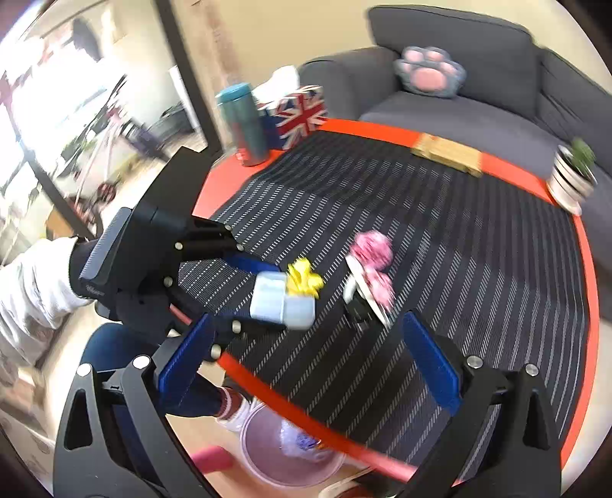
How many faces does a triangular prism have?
A triangular prism has five faces.
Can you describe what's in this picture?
A black gripper with blue finger pads reaches over a table with a dark striped cover, where another gripper device holds a pale blue item beside a yellow one, with a sofa in the background.
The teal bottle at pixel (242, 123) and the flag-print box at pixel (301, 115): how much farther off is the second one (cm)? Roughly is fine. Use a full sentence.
The flag-print box at pixel (301, 115) is more remote from the camera than the teal bottle at pixel (242, 123) by 7 cm.
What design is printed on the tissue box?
A Union Jack flag
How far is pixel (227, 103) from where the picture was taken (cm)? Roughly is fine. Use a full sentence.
By my estimate, pixel (227, 103) is 33 cm from the camera.
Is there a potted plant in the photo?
Yes, there is.
